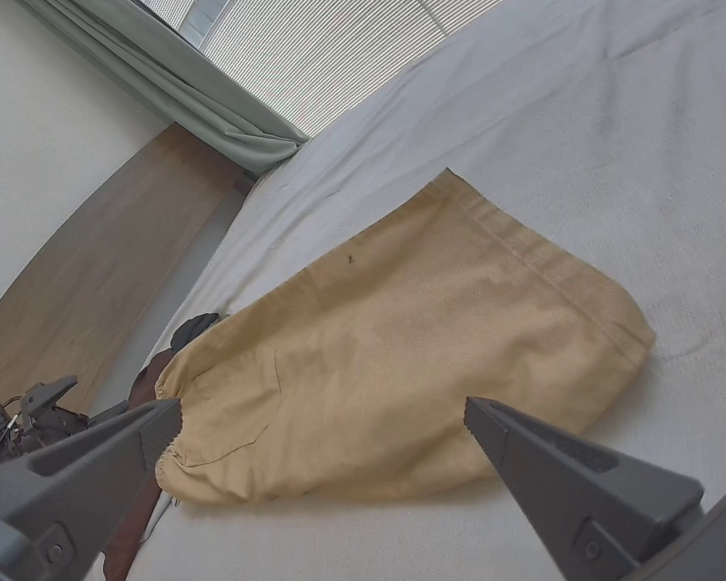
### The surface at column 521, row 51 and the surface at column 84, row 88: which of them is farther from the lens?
surface at column 84, row 88

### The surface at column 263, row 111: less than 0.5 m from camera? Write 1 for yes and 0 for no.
0

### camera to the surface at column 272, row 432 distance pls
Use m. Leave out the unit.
0.257

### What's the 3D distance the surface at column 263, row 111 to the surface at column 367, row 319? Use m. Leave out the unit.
1.073

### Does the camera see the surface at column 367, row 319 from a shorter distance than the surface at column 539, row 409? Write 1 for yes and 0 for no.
0

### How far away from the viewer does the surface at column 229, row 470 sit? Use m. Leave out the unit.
0.261

